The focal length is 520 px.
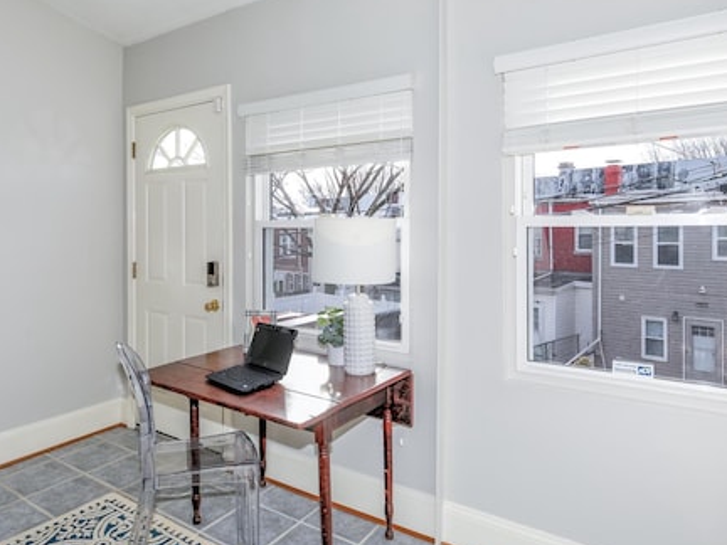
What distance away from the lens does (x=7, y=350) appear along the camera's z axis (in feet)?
9.90

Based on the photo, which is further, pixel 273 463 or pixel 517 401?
pixel 273 463

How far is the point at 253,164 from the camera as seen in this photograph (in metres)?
2.81

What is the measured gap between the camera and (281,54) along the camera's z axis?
267 centimetres

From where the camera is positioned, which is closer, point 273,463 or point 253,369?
point 253,369

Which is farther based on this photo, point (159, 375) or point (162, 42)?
point (162, 42)

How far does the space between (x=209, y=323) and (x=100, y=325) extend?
3.05ft

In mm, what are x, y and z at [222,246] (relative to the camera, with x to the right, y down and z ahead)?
(-817, -154, 2994)

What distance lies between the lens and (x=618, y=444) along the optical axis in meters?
1.91

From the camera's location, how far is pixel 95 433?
3437mm

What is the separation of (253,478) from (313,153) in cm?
150

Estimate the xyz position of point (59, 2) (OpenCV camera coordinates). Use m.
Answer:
(-1.82, -1.62, 3.01)

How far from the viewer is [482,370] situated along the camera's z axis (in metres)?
2.18

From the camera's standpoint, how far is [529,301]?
2128 mm

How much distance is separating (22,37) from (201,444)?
2.59m

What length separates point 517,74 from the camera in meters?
2.02

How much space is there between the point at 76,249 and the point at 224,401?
1.99 metres

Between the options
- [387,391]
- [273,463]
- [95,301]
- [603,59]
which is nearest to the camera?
[603,59]

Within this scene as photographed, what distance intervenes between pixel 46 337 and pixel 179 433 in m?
1.02

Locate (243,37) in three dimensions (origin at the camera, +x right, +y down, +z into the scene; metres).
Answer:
(-0.67, -1.30, 2.82)

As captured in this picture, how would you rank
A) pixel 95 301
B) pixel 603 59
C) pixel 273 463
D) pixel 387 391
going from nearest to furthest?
1. pixel 603 59
2. pixel 387 391
3. pixel 273 463
4. pixel 95 301

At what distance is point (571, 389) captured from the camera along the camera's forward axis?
2001 millimetres

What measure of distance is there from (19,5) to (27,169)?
37.1 inches
